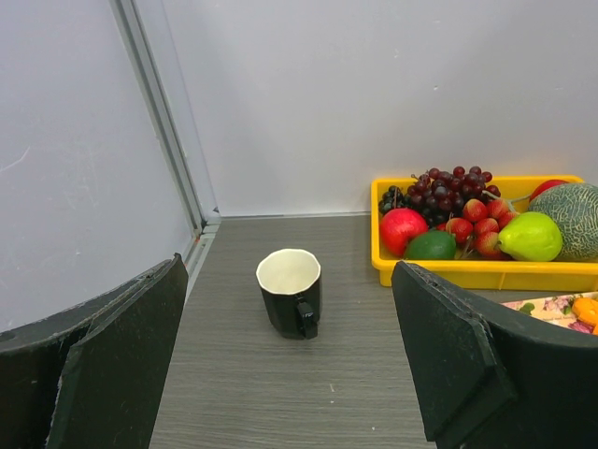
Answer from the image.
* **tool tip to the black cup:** 36.8 centimetres
